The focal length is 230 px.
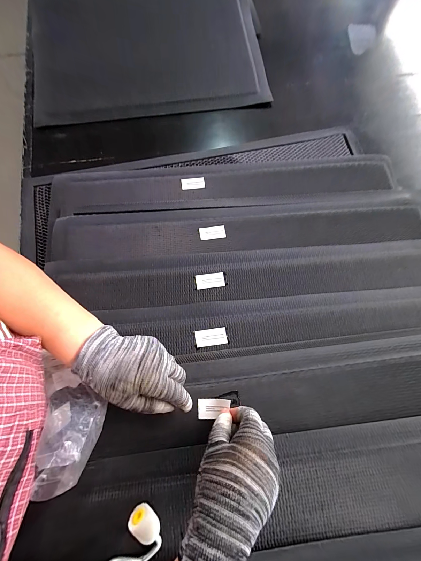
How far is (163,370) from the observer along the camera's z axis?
0.282 m

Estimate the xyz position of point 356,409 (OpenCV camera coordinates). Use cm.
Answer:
(20.5, 18.1, 33.1)

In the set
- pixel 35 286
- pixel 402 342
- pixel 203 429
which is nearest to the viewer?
pixel 35 286

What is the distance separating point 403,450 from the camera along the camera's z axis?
303mm

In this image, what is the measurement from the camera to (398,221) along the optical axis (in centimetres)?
45.6

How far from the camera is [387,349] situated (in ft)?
1.177

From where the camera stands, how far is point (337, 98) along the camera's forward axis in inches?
21.34

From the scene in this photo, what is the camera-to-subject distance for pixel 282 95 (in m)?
0.546

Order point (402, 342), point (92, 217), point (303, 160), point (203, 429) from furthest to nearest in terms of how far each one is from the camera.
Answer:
point (303, 160) > point (92, 217) > point (402, 342) > point (203, 429)

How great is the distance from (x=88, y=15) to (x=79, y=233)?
21.29 inches

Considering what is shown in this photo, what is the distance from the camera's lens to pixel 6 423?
0.209 m

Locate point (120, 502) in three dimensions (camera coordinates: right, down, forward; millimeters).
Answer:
(-108, 268, 283)

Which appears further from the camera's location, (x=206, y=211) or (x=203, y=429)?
(x=206, y=211)

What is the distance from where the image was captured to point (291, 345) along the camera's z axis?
0.370 metres

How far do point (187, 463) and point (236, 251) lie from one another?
334 mm

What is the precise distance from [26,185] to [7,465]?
0.507m

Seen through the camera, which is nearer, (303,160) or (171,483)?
(171,483)

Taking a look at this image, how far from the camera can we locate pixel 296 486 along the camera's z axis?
0.294m

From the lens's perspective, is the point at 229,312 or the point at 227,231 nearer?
the point at 229,312

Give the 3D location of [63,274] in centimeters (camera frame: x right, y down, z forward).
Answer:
(-25.7, -1.0, 41.1)

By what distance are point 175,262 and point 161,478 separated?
1.027 feet

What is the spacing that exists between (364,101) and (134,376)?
75.2 cm

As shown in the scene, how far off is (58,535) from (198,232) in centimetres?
45.8
